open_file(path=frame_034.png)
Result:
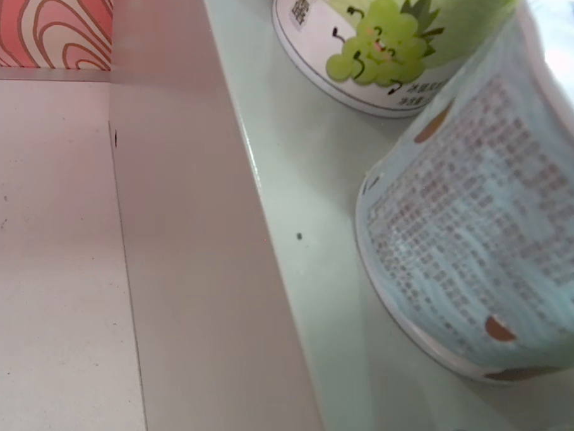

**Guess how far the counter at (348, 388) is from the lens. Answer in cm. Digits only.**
10.3

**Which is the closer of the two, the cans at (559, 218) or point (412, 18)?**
cans at (559, 218)

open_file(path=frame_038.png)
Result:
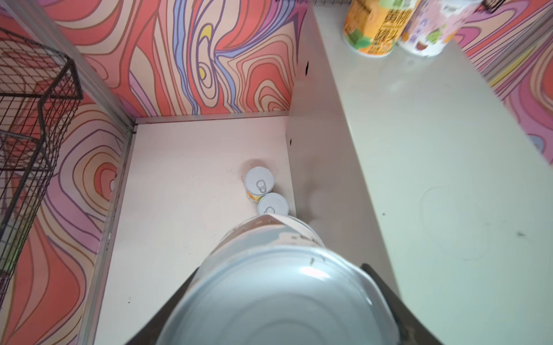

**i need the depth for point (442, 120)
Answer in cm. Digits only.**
22.2

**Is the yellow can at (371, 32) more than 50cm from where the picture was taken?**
No

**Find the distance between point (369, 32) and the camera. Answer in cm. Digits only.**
23.7

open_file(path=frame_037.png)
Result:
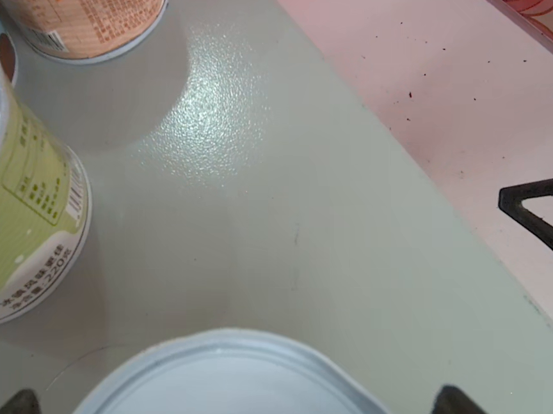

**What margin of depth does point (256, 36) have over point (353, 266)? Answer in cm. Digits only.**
3.3

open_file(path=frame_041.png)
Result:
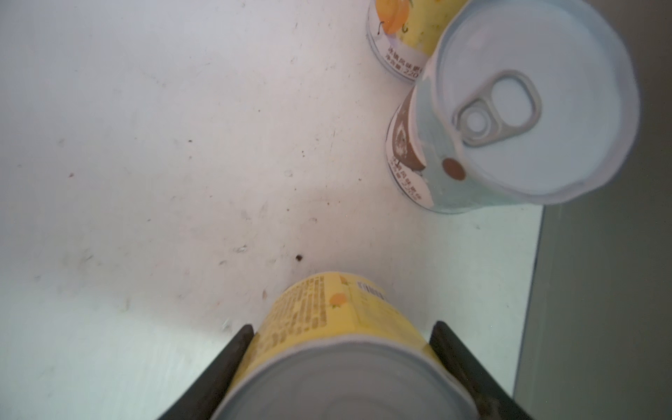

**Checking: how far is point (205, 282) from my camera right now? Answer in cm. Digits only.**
12.7

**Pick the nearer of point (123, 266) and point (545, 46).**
point (545, 46)

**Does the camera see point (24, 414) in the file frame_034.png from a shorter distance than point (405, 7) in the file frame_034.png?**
No

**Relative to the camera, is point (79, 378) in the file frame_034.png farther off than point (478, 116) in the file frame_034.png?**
Yes

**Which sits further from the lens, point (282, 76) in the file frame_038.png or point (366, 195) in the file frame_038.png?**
point (282, 76) in the file frame_038.png

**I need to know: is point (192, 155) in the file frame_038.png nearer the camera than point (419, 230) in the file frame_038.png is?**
No

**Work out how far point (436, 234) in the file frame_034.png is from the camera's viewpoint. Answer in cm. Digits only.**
10.1

